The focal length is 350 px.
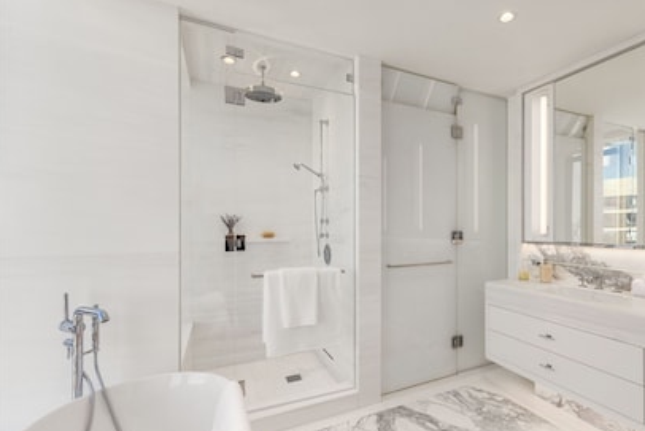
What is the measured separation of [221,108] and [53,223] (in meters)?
1.05

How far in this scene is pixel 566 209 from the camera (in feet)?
8.04

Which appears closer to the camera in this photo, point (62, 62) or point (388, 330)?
point (62, 62)

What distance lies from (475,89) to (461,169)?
28.6 inches

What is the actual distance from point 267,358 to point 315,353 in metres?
0.34

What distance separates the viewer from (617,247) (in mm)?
2077

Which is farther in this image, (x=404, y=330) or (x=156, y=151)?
(x=404, y=330)

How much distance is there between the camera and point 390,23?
6.90 ft

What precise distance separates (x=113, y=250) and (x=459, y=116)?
2.65m

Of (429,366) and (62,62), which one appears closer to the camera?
(62,62)

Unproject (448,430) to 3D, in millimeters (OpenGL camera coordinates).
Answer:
(834, -1395, -2055)

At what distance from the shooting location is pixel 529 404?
225 cm

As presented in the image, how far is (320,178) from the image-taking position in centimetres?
253

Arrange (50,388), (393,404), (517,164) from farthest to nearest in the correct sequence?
(517,164) > (393,404) > (50,388)

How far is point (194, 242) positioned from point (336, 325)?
111cm

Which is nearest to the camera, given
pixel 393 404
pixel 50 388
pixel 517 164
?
pixel 50 388

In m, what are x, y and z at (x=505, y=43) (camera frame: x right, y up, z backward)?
(1.25, 1.14, -2.20)

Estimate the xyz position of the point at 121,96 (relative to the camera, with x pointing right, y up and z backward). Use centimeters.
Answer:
(-100, 60, -204)

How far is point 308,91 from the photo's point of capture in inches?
98.3

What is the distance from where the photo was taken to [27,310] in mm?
1887

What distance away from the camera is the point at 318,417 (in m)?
2.33

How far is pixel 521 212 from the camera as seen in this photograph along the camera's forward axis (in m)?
2.87

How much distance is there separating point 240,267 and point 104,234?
729mm
